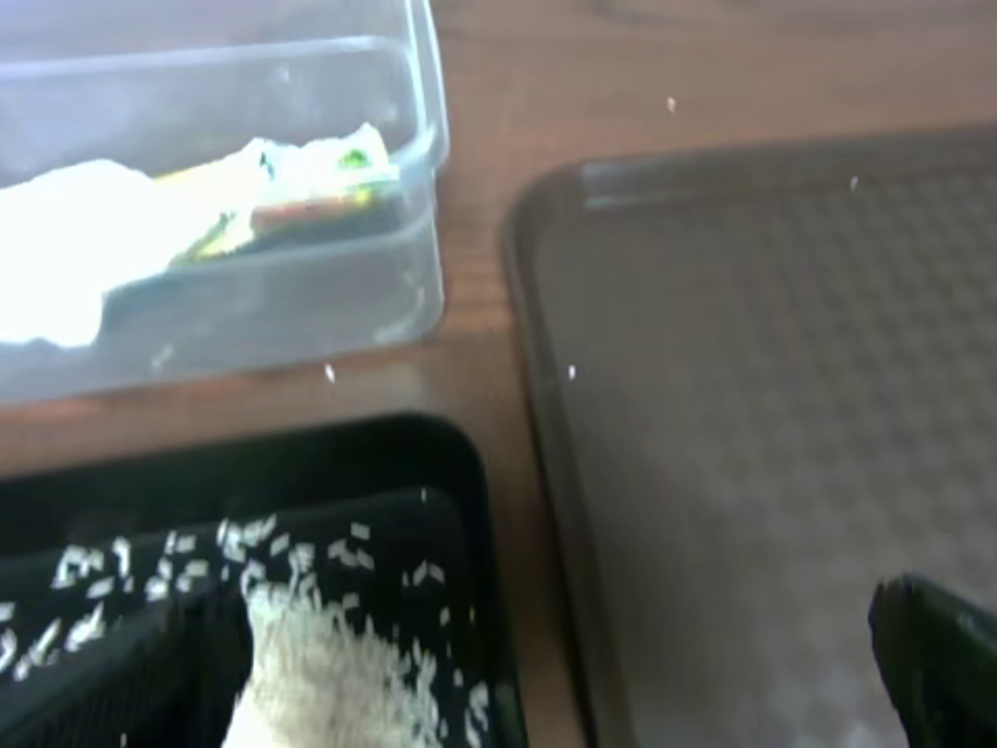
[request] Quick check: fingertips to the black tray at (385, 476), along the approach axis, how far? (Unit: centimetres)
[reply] Looks like 12.7 cm.
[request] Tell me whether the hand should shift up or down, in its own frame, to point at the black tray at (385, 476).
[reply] It's down in the gripper's frame.
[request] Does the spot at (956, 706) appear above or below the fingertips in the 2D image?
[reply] The spot at (956, 706) appears below the fingertips in the 2D image.
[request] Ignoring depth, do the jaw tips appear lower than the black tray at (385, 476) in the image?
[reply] Yes.
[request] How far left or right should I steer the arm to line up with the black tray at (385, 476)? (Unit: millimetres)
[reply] Best guess: 61 mm left.
